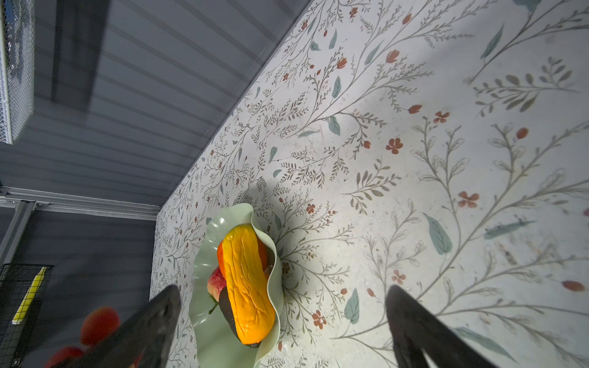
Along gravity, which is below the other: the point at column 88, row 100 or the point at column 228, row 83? The point at column 228, row 83
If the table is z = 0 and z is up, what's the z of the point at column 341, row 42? 0.0 in
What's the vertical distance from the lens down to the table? 8.9 in
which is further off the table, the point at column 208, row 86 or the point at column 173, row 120 The point at column 173, row 120
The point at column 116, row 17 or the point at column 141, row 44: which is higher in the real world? The point at column 116, row 17
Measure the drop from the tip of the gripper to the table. 6.1 in
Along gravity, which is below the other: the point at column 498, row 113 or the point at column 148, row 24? The point at column 498, row 113
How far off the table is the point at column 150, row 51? 7.6 in
